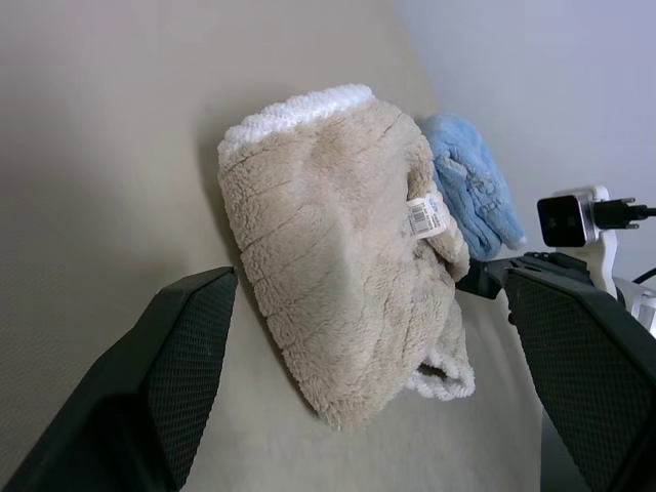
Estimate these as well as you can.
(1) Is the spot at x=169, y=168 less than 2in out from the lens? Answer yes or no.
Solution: no
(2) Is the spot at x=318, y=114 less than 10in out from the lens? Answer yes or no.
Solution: yes
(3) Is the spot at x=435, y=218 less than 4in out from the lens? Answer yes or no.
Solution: no
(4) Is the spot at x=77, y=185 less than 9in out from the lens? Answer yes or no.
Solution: yes
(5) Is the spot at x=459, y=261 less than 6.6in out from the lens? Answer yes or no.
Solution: no
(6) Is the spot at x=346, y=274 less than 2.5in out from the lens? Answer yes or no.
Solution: no
